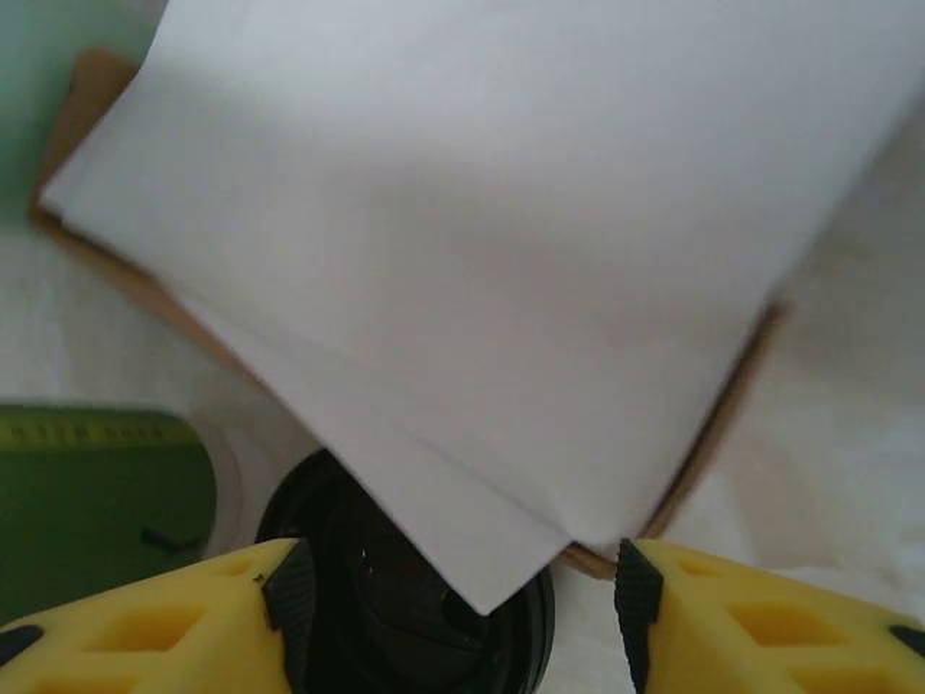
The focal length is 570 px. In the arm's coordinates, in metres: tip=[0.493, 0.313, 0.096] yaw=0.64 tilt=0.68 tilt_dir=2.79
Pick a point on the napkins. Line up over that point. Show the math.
Napkins: at (506, 246)
Going straight down, the gripper lands at: (498, 547)
Gap right in the picture ≈ -0.003 m
Gap up in the picture ≈ 0.063 m
Picture right, in the arm's axes = (cos(yaw), sin(yaw)) = (cos(0.64), sin(0.64)) = (0.802, 0.597)
Picture up, in the arm's axes = (-sin(yaw), cos(yaw)) = (-0.597, 0.802)
Move = gap right × picture right + gap up × picture up = -0.003 × (0.802, 0.597) + 0.063 × (-0.597, 0.802) = (-0.040, 0.049) m
Target = tip + move = (0.493, 0.313) + (-0.040, 0.049) = (0.453, 0.362) m
Distance to move = √((-0.040)² + 0.049²) = 0.063 m
Already lined up (within 0.02 m)? 0.063 ≥ 0.02, so no
